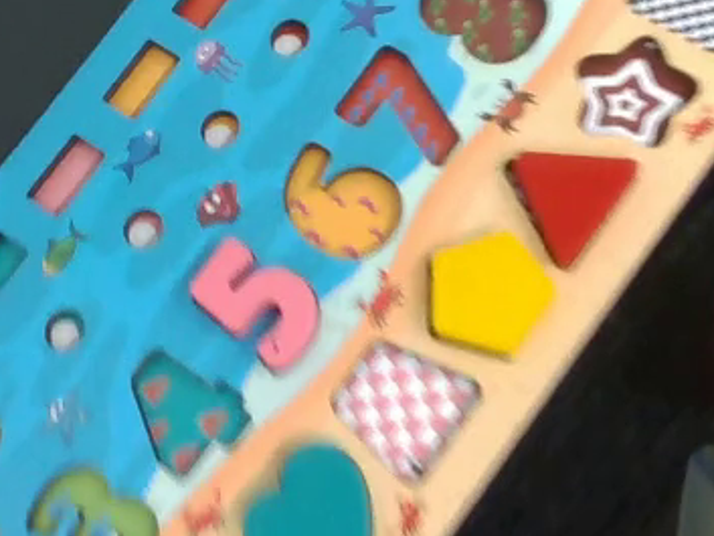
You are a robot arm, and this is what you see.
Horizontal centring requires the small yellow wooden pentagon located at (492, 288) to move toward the left.
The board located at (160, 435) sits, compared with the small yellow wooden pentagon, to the left in the photo.
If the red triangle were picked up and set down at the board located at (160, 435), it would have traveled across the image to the left.
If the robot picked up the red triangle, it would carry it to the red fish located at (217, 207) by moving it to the left in the frame.
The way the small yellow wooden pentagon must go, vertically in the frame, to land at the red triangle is up.
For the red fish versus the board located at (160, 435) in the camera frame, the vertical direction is up.
